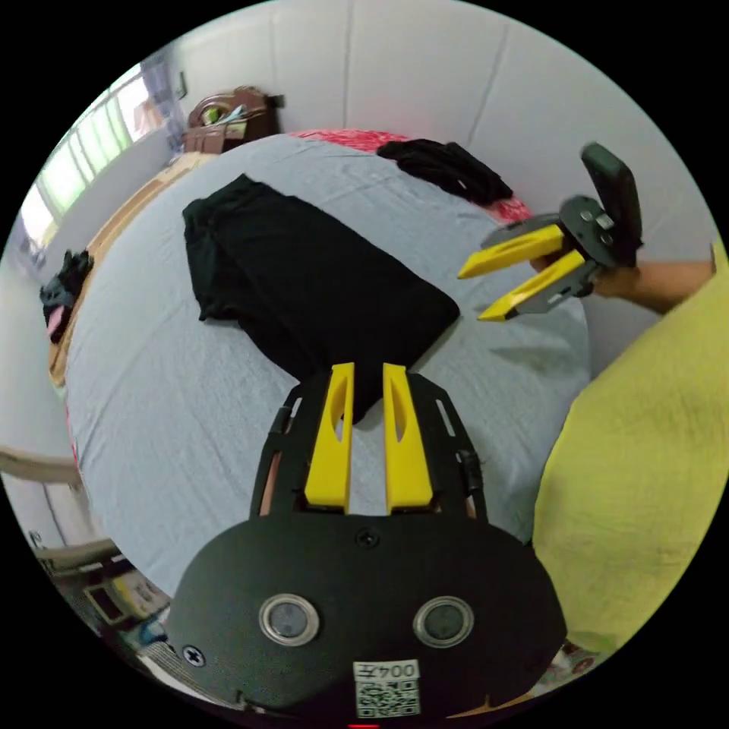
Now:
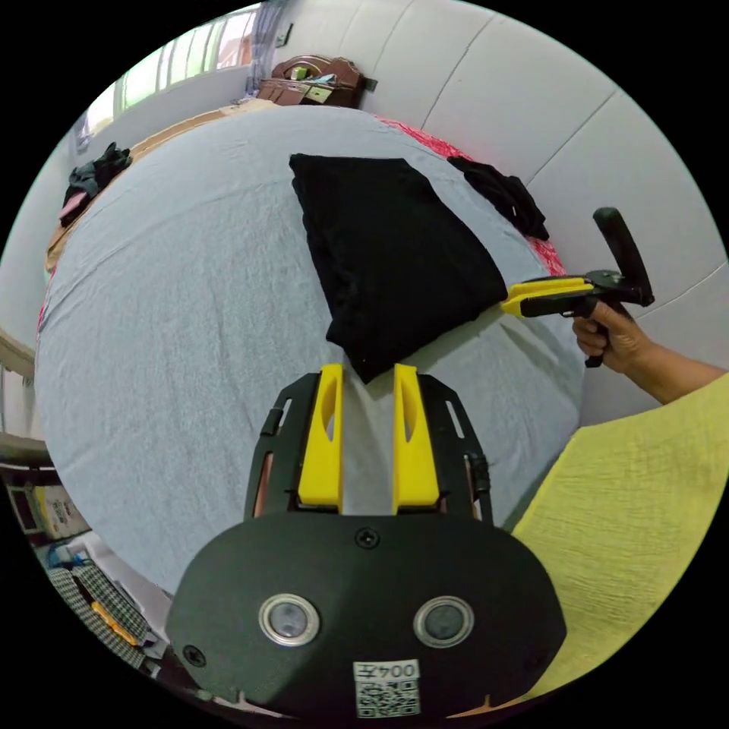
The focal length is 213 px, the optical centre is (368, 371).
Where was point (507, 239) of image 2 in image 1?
[464, 223]
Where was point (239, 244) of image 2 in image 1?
[202, 364]
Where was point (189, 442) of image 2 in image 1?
hidden
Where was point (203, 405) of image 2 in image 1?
[230, 508]
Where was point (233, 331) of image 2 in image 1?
[227, 448]
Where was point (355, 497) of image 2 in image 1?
hidden
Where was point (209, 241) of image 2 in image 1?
[179, 368]
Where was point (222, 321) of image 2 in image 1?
[216, 442]
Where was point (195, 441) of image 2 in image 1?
hidden
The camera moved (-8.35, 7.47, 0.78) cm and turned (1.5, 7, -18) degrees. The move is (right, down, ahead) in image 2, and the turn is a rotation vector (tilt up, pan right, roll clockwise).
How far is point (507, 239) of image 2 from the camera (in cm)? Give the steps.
In image 1: (464, 223)
Lens distortion: too large to triangulate
Depth by eye ≈ 35.8 cm
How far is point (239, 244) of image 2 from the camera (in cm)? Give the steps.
In image 1: (202, 364)
Lens distortion: too large to triangulate
Depth by eye ≈ 20.1 cm
